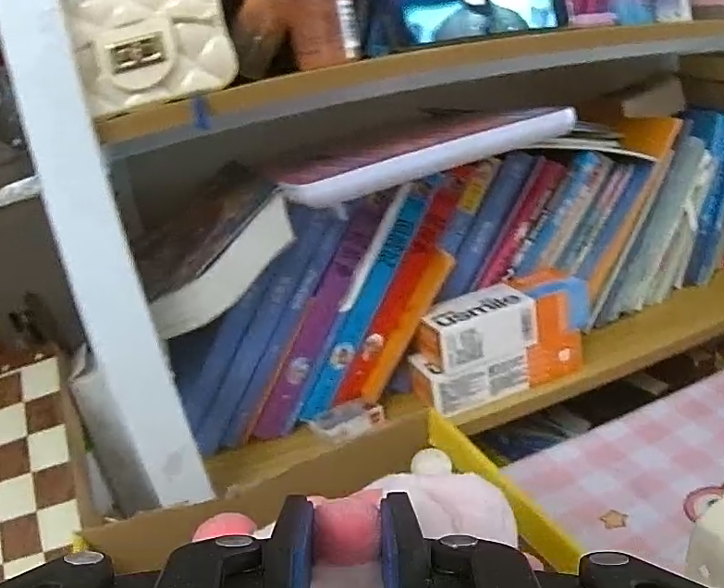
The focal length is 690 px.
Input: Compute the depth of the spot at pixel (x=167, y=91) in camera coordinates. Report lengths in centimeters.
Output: That's 41 centimeters.
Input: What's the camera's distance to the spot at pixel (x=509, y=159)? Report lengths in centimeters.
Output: The depth is 58 centimeters.
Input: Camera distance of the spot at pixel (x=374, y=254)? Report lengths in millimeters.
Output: Somewhere near 561 millimeters.
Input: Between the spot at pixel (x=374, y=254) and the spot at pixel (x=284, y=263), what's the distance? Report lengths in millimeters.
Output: I'd say 74 millimeters.
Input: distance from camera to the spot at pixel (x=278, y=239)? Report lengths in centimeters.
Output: Its depth is about 49 centimeters.
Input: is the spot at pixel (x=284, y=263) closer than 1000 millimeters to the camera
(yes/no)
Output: yes
